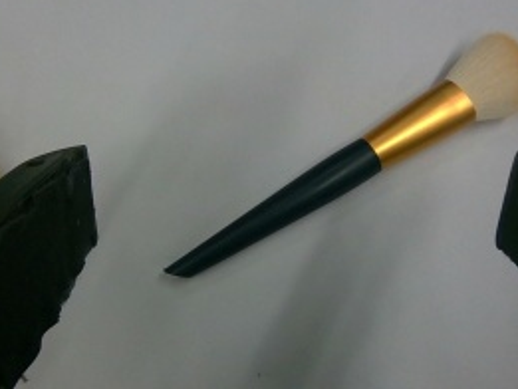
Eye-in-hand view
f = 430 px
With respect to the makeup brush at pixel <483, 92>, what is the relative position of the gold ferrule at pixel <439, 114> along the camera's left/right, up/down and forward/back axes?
left: 1.7 centimeters, down: 0.9 centimeters, forward: 0.2 centimeters
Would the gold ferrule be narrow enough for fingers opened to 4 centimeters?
yes
